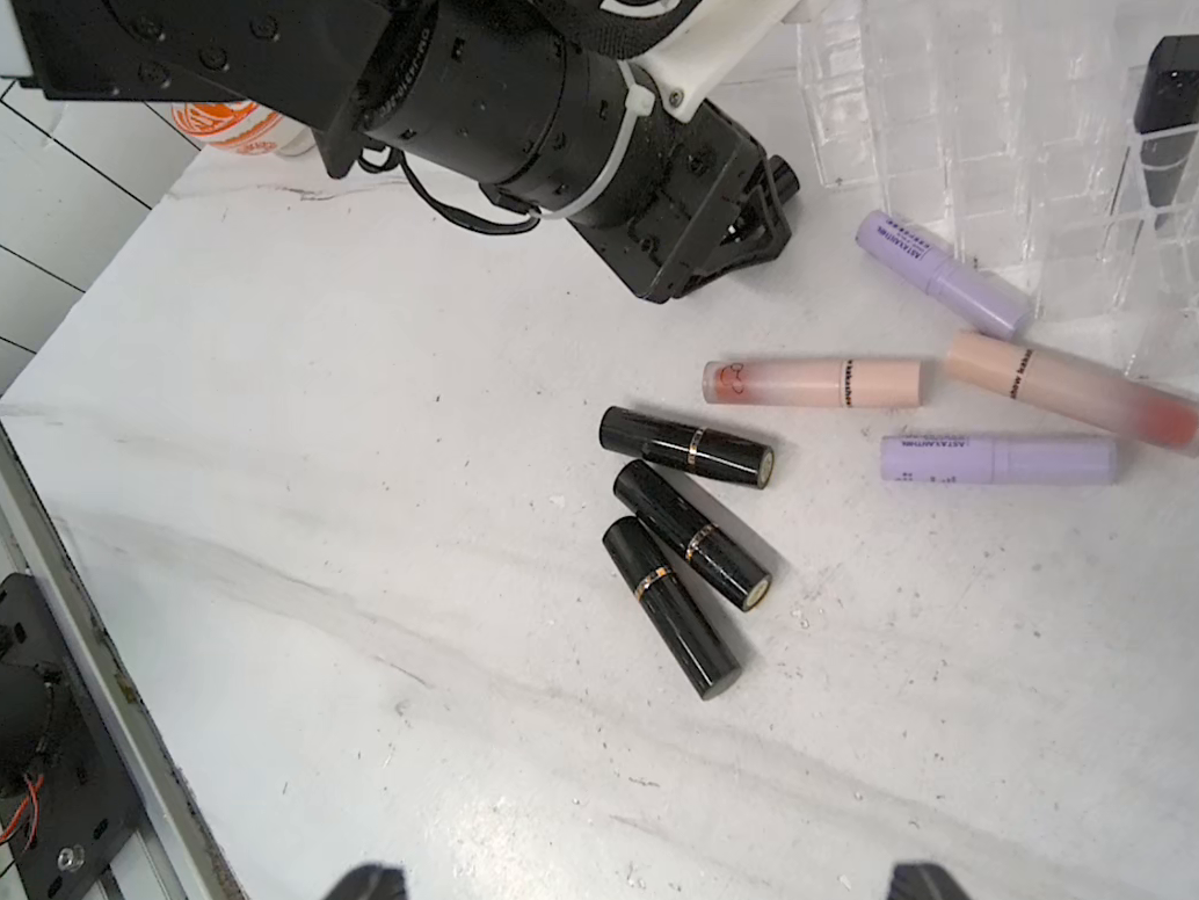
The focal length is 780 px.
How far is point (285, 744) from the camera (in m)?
0.386
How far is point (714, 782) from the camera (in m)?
0.306
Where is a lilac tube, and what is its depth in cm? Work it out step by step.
Pixel: (988, 304)
Endpoints: (859, 229), (1024, 325)
Span in pixels = √((1024 − 859)² + (325 − 229)²) = 191 px
True span ≈ 7.8 cm
Depth = focal length × true span / span in pixels = 780 × 7.8 / 191 = 31.9 cm
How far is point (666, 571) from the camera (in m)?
0.325
